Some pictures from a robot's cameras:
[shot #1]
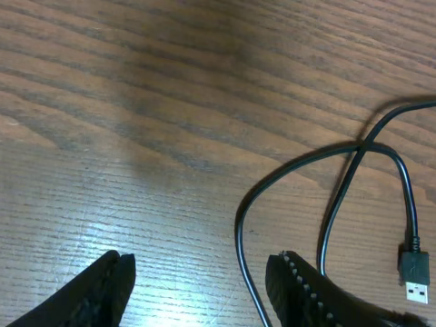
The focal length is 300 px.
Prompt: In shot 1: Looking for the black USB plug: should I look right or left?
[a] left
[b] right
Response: [b] right

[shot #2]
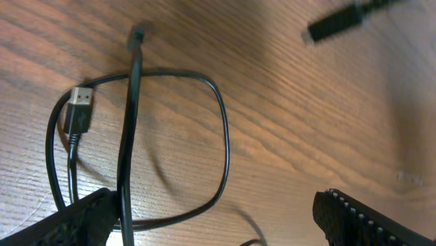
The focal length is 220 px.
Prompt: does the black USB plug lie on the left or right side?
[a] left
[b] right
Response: [a] left

